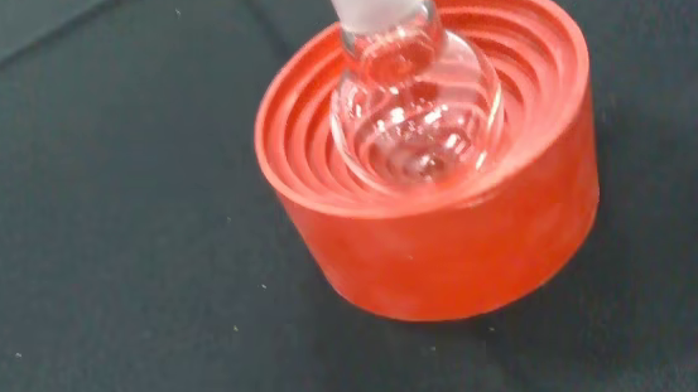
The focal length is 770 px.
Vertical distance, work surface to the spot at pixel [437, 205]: 4.8 cm.
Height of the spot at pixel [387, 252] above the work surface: 3.4 cm.
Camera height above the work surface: 19.1 cm.
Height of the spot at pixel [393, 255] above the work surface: 3.2 cm.
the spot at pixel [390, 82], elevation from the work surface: 5.7 cm.
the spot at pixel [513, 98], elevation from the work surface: 3.4 cm.
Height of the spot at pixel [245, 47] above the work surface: 0.0 cm.
